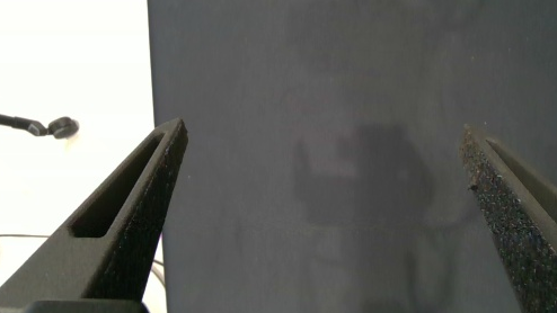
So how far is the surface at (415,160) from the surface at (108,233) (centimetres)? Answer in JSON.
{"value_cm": 30.2}
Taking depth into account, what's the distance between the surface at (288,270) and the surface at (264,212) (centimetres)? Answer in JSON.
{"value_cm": 6.5}
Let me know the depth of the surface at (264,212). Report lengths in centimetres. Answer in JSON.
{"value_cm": 37.8}
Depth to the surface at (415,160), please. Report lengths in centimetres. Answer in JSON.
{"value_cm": 33.4}
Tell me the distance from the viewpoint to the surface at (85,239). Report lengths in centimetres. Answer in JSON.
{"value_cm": 7.7}
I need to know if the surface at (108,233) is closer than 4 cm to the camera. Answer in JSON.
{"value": false}
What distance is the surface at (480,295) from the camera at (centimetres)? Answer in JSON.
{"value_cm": 33.1}
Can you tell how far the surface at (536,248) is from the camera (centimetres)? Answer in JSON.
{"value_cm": 8.2}
